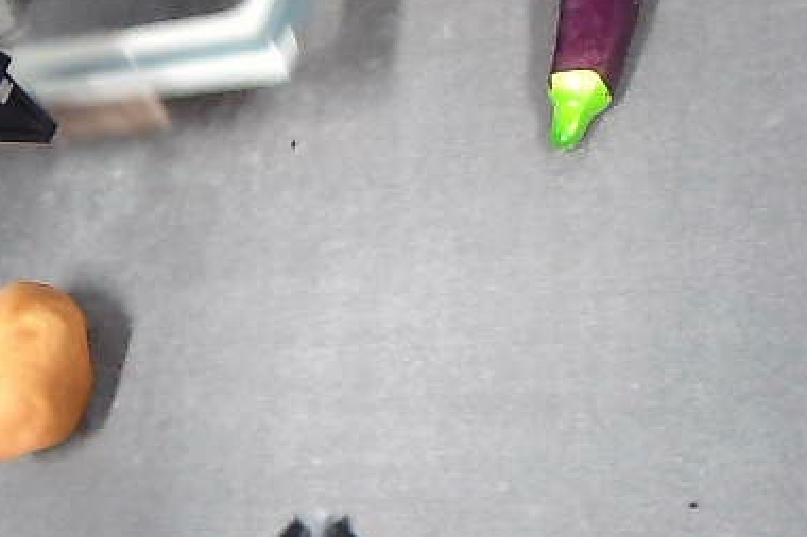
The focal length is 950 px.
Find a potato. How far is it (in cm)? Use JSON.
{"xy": [22, 376], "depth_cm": 44.2}
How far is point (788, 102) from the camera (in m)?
0.406
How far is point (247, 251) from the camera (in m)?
0.485
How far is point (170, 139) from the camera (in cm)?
53.5
